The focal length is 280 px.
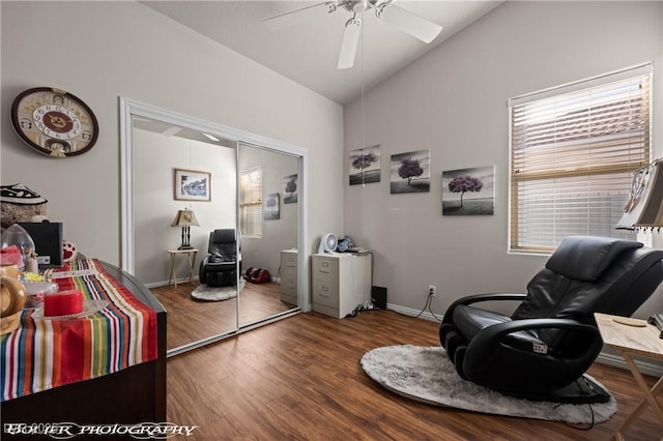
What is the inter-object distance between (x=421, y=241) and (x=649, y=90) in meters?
2.16

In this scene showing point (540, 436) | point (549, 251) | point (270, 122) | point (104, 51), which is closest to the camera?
point (540, 436)

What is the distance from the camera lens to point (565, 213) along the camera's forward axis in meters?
2.47

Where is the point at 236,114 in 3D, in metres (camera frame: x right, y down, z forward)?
(-0.95, -1.06, 2.75)

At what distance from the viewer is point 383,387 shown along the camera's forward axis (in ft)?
6.20

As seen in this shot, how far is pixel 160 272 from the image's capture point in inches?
94.3

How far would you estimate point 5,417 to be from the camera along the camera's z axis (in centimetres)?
51

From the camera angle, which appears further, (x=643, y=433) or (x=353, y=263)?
(x=353, y=263)

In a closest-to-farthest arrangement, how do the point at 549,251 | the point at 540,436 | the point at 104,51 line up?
1. the point at 540,436
2. the point at 104,51
3. the point at 549,251

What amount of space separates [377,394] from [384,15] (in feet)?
8.34

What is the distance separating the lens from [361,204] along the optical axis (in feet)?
12.4

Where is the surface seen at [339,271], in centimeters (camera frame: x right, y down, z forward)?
(9, 59, 319)

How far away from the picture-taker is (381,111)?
356 centimetres

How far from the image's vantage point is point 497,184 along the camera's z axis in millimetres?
2742

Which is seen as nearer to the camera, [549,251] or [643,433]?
[643,433]

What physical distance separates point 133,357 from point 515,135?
129 inches

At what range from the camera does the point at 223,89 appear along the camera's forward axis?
264cm

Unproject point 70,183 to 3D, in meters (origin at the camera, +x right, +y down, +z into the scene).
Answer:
(-1.73, -0.24, 1.83)

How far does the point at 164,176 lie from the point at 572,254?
328 cm

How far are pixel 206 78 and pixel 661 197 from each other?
3.22m

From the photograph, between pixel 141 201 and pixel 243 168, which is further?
pixel 243 168

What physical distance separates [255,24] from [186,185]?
1.57 meters

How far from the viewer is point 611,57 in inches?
86.3
